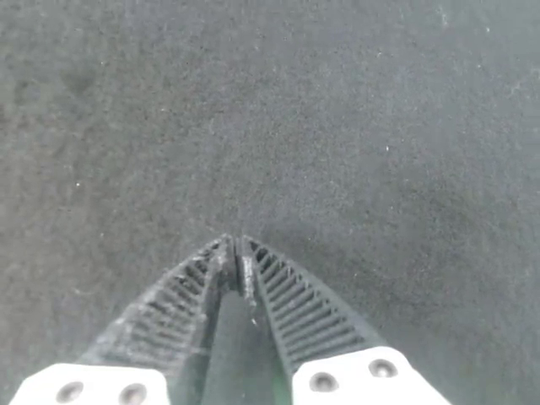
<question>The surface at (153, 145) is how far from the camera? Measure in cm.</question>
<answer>From where the picture was taken, the surface at (153, 145) is about 16 cm away.</answer>
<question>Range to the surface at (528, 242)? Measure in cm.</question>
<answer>The distance between the lens and the surface at (528, 242) is 18 cm.</answer>
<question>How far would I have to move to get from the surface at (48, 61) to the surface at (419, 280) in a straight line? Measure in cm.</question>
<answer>A string stretched from the surface at (48, 61) to the surface at (419, 280) would measure 18 cm.</answer>
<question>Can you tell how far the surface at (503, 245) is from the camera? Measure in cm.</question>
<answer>The distance from the camera to the surface at (503, 245) is 18 cm.</answer>
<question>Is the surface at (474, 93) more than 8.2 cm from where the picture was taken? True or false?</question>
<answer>true</answer>
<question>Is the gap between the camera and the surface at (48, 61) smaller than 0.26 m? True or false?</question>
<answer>true</answer>
